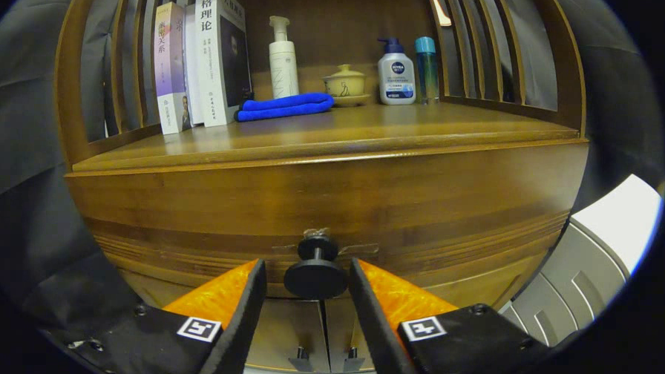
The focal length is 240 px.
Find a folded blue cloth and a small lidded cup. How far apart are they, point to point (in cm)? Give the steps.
Folded blue cloth: at (285, 106), depth ≈ 31.8 cm
Small lidded cup: at (344, 83), depth ≈ 36.5 cm
Gap in the image plane ≈ 10.6 cm
Depth gap = 36.5 - 31.8 = 4.7 cm
Total distance = sqrt(gap in the image plane^2 + depth gap^2) = sqrt(10.6^2 + 4.7^2) = 11.6 cm
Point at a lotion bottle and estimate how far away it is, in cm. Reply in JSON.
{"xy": [396, 76], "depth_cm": 36.0}
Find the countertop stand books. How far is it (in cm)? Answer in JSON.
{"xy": [207, 61], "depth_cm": 28.2}
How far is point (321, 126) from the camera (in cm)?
20.3
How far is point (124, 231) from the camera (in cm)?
16.5
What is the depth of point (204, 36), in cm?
26.8
